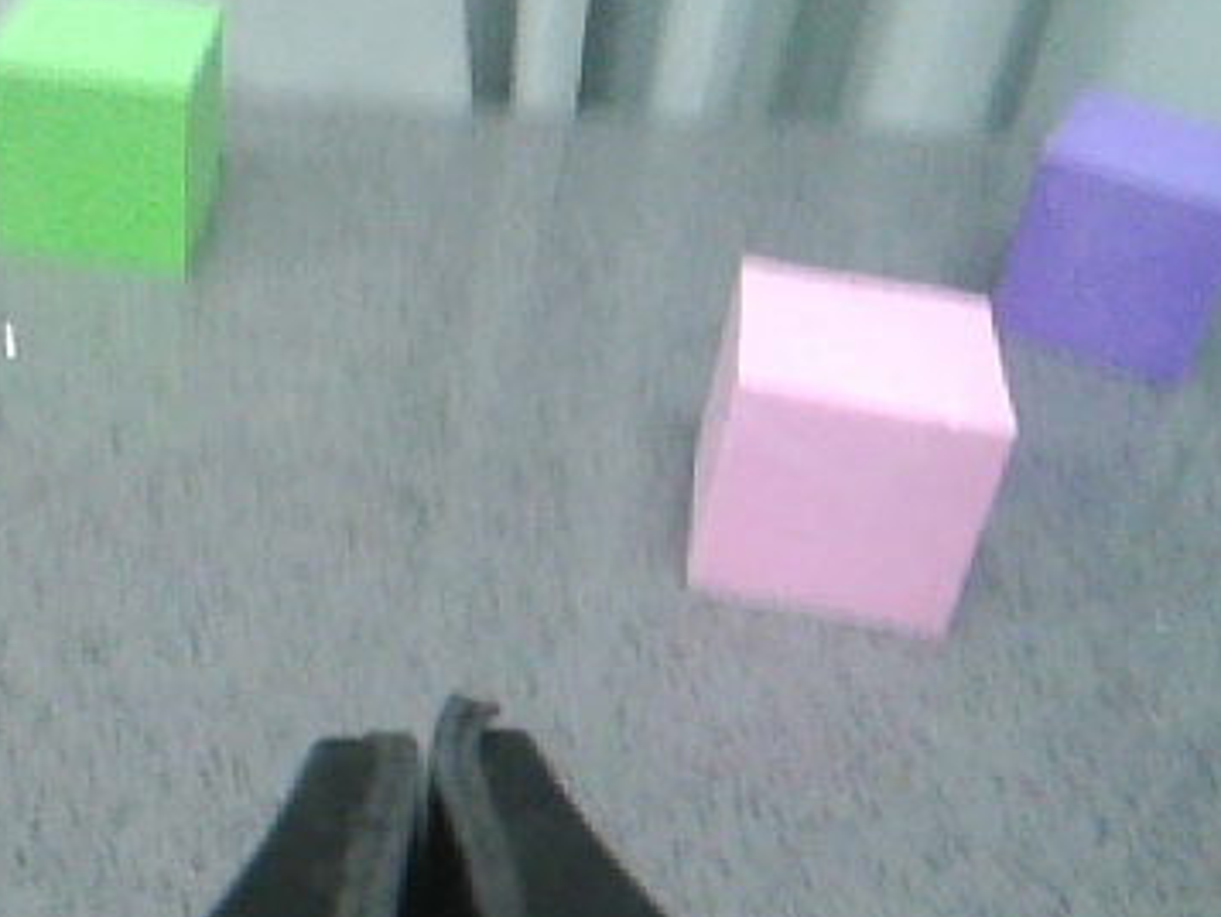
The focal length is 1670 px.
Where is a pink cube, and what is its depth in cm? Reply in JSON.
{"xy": [853, 443], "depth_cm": 38.0}
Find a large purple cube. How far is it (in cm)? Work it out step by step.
Location: (1144, 189)
Edges: (1087, 354), (1170, 114)
Size in pixels = √((1170 - 1087)² + (354 - 114)²) = 254 px
True size ≈ 8.0 cm
Depth = focal length · true size / size in pixels = 1670 · 8.0 / 254 = 52.6 cm
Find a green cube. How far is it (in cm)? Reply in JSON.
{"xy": [94, 83], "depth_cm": 48.1}
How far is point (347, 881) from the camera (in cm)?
9.6
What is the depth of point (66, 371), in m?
0.466
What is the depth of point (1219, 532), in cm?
45.7
